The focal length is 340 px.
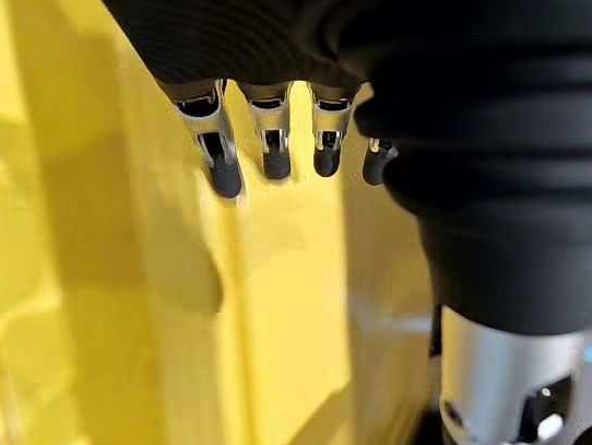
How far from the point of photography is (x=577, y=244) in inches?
1.90

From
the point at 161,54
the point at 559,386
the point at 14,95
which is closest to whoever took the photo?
the point at 559,386

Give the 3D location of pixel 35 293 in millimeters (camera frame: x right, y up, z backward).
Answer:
(-110, -30, -143)

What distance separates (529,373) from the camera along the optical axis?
6.0 centimetres

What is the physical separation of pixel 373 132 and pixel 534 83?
2.5cm

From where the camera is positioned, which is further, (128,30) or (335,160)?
(335,160)

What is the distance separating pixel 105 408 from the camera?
164 millimetres

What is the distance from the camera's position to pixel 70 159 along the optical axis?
148 millimetres

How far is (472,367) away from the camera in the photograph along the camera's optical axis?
6.4cm

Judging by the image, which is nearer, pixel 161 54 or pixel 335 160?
pixel 161 54

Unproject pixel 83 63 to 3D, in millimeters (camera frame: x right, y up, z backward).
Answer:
(-92, 68, -153)

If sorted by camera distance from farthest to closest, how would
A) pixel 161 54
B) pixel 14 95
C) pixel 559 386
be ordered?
1. pixel 14 95
2. pixel 161 54
3. pixel 559 386

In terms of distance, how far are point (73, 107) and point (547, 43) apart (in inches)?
6.51

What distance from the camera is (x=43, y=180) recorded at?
14.3 cm

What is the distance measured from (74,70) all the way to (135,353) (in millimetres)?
134

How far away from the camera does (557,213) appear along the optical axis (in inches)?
1.86

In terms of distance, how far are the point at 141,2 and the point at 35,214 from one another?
112 millimetres

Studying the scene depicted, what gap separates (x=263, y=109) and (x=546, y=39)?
0.343 ft

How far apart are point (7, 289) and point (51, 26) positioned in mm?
110

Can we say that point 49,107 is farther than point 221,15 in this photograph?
Yes

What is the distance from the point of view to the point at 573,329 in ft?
0.181

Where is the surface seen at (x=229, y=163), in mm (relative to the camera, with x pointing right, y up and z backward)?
(-28, 25, -149)

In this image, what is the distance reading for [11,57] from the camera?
0.461ft
